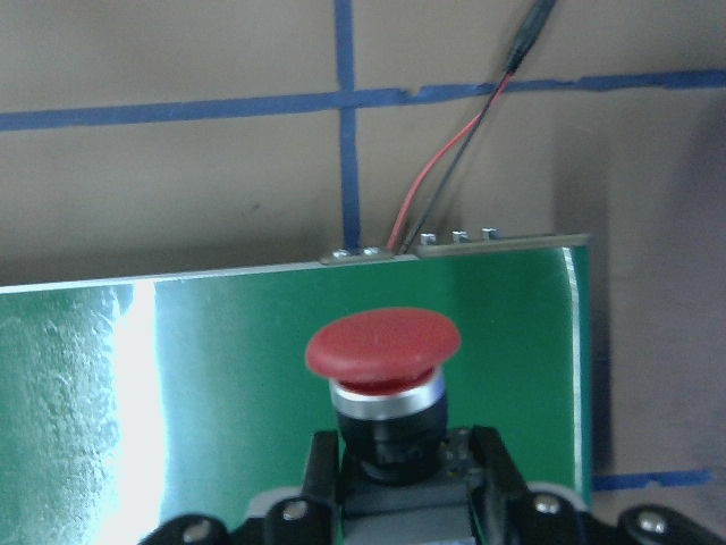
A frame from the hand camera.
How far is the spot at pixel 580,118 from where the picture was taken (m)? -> 0.30 meters
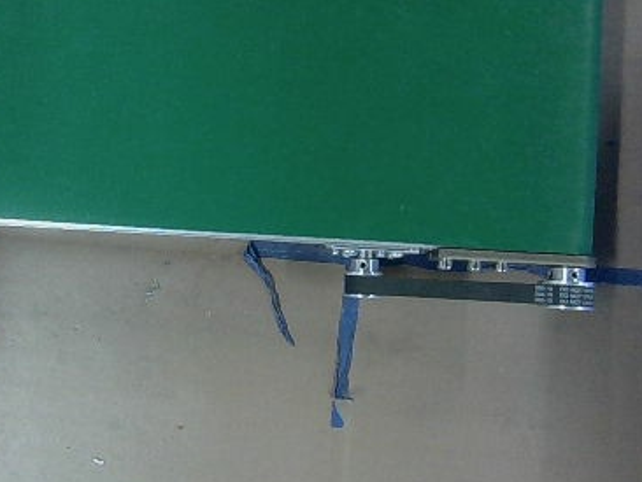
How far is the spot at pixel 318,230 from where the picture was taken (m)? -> 0.42 meters
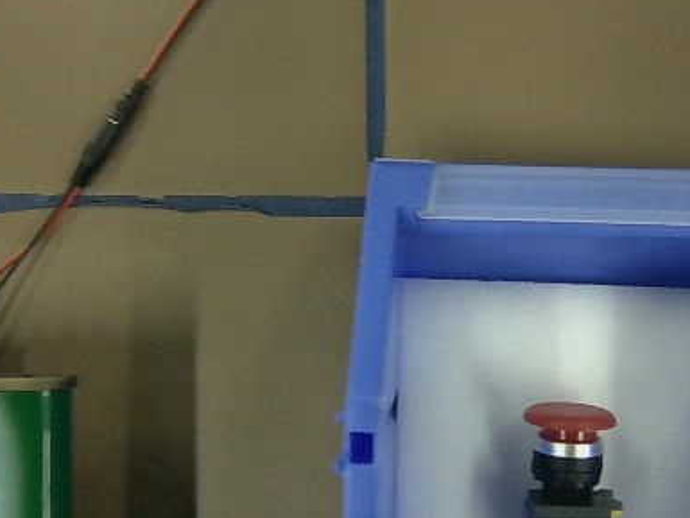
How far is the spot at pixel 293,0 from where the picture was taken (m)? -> 0.42 meters
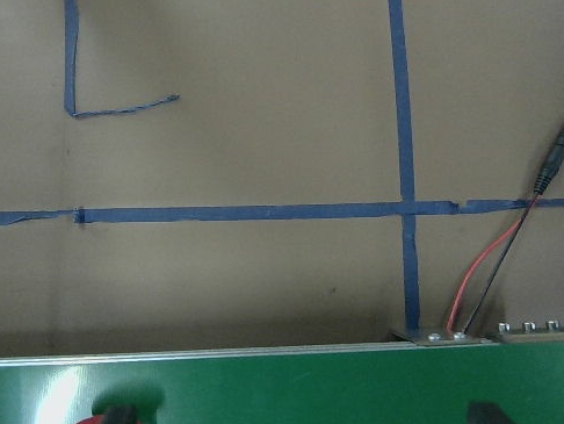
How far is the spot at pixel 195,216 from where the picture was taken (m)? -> 0.38 meters
